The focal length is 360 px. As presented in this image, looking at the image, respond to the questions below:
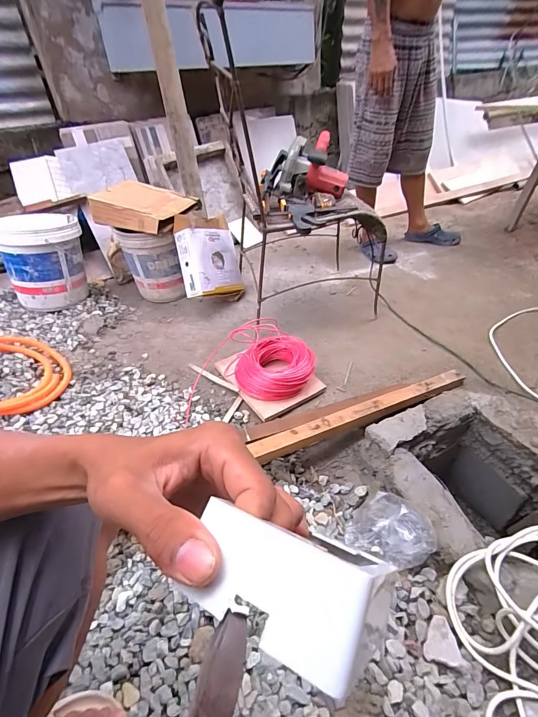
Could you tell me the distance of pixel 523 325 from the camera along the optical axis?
127.0 centimetres

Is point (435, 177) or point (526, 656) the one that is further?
point (435, 177)

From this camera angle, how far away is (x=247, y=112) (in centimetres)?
193.5

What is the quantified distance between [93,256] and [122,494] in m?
1.965

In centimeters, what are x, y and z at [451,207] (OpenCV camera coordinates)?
(105.9, -87.7, 210.5)

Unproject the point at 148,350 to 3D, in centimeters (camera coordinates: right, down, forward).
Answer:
(-46.0, -3.2, 138.1)

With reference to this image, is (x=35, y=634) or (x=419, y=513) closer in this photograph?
(x=35, y=634)

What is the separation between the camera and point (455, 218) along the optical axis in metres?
2.007

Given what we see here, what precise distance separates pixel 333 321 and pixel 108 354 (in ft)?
2.785

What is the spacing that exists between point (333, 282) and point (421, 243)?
58.4 centimetres

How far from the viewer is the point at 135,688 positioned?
20.92 inches

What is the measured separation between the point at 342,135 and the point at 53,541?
98.36 inches

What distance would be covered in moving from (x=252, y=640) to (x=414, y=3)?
166.9cm

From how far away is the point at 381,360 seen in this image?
46.97 inches

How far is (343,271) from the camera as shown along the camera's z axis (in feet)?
5.491

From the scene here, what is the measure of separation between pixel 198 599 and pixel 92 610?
27.1 cm

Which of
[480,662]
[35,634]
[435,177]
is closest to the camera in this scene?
[35,634]

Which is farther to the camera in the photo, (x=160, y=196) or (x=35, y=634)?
(x=160, y=196)

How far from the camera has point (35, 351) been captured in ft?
4.164

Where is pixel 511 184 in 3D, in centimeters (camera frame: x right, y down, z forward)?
(147.7, -106.3, 221.1)

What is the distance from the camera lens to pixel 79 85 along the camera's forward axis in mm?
1709

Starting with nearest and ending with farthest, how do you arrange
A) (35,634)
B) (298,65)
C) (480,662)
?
(35,634), (480,662), (298,65)

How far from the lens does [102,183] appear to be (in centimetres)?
169.4
